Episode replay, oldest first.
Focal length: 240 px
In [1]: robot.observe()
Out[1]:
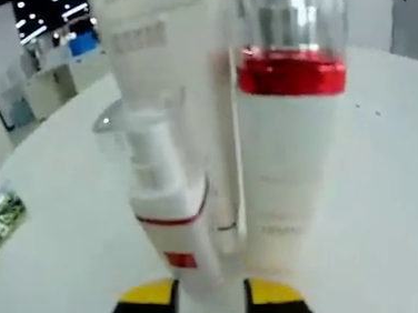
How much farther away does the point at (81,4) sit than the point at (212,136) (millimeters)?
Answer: 3725 mm
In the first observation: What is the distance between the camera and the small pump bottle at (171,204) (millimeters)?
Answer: 78 mm
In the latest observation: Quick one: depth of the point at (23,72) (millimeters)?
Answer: 2614 mm
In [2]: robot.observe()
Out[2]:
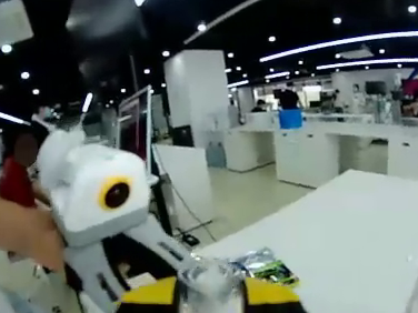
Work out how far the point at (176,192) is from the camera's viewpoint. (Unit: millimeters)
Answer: 2073 mm
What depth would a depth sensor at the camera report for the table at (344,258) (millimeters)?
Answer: 413 mm
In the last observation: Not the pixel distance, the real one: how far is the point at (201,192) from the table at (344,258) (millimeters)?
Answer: 1821 mm
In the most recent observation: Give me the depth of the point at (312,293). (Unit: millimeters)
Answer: 341 mm
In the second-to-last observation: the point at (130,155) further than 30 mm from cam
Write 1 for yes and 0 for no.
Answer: 1
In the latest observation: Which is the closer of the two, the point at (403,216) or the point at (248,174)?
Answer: The point at (403,216)
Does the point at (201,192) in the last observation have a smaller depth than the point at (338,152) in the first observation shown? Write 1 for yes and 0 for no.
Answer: 0
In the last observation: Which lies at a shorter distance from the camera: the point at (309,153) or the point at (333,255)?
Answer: The point at (333,255)
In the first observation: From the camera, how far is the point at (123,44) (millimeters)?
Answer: 75 mm
